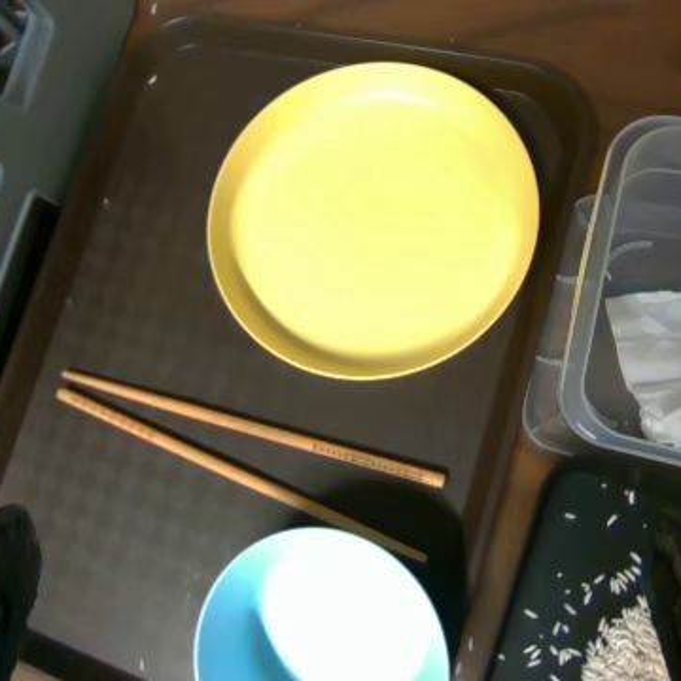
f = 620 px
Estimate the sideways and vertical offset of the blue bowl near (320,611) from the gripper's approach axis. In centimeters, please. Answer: Left: 0.8 centimeters, down: 19.2 centimeters.
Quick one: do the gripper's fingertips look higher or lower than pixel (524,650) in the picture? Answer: Higher.
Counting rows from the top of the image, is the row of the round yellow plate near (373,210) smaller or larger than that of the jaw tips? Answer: Smaller.
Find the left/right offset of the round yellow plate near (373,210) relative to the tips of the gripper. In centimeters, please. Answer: Right: 2.2 centimeters.
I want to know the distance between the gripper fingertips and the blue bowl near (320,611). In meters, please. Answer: 0.250 meters.
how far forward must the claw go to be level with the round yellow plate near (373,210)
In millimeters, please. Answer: 288 millimeters.
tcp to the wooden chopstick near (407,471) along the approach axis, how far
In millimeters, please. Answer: 200 millimeters.
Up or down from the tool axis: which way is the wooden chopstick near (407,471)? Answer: Down.
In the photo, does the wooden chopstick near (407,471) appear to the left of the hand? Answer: No.
